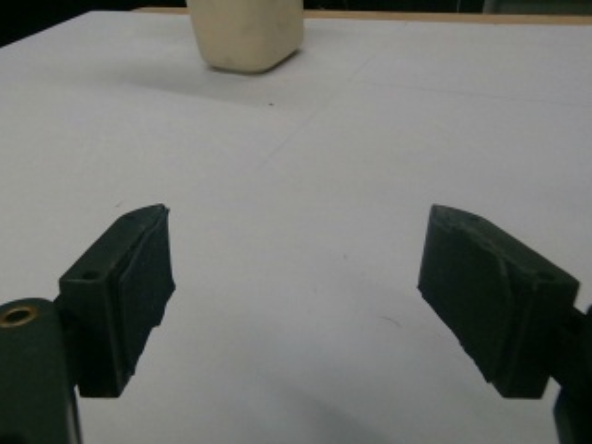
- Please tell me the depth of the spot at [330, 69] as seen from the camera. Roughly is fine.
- Estimated at 34 centimetres.
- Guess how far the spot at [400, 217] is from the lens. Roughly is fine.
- Depth: 20 centimetres.
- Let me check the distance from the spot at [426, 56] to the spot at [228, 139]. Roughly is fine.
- Estimated: 19 centimetres.
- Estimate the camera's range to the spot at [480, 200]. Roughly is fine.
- It's roughly 20 centimetres from the lens.
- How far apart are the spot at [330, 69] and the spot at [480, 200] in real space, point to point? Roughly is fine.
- I get 19 centimetres.
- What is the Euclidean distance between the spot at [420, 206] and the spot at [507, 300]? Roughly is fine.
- Just about 13 centimetres.
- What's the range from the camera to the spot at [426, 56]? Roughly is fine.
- I'd estimate 34 centimetres.
